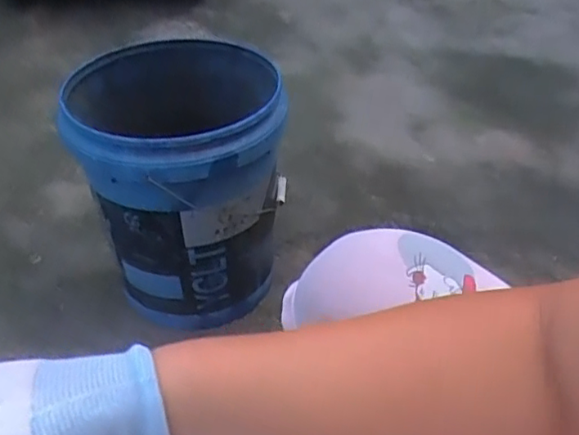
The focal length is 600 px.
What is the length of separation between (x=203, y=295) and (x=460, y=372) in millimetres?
661

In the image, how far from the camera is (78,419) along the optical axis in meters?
0.270

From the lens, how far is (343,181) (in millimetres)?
1258

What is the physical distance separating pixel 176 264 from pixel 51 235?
1.259 feet

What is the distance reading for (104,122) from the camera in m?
0.924

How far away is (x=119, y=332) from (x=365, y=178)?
57.3cm

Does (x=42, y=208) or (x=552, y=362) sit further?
(x=42, y=208)

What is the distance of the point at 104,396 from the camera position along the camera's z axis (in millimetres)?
275

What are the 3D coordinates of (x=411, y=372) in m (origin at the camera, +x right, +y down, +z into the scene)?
(0.063, 0.079, 0.306)

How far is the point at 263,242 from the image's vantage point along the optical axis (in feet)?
3.139

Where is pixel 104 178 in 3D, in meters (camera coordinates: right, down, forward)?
(-0.240, -0.050, 0.774)

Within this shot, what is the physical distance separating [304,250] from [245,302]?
0.218 m

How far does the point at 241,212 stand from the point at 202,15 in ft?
3.838

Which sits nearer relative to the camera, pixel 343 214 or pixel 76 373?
pixel 76 373

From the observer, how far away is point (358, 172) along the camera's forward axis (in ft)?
4.053

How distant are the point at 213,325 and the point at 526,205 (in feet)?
2.336

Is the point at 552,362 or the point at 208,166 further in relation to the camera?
the point at 208,166

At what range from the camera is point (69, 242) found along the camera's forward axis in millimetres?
1125

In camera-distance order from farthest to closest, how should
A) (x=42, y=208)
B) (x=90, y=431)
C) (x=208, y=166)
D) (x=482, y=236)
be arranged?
(x=482, y=236), (x=42, y=208), (x=208, y=166), (x=90, y=431)

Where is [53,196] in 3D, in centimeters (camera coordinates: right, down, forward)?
(-48.8, -4.3, 123.4)

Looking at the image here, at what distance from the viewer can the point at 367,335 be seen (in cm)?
30.8

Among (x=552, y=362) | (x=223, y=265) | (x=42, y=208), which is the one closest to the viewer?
(x=552, y=362)

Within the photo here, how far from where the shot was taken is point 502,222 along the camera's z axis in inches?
50.25
